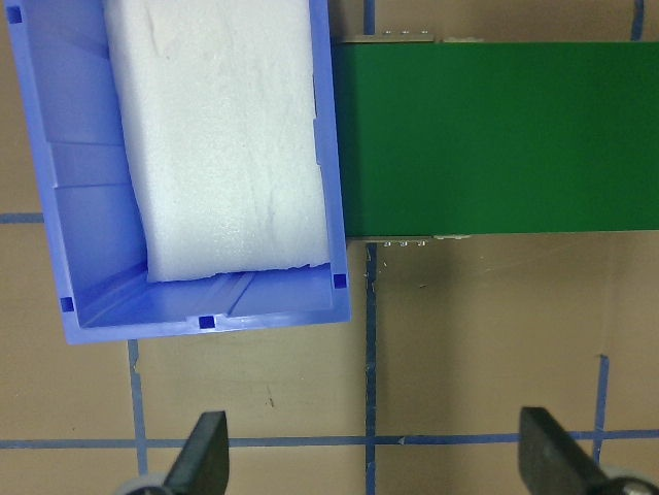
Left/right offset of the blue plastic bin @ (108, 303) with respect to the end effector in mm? 186 left
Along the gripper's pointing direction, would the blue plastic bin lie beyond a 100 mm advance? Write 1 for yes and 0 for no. 1
